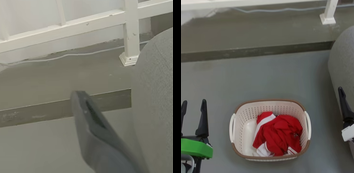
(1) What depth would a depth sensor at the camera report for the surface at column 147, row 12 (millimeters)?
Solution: Around 732 mm.
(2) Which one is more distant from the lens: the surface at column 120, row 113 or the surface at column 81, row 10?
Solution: The farther one is the surface at column 81, row 10.
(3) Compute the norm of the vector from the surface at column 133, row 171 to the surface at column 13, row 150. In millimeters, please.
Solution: Roughly 648 mm in a straight line.
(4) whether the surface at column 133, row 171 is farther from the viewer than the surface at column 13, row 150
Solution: Nope.
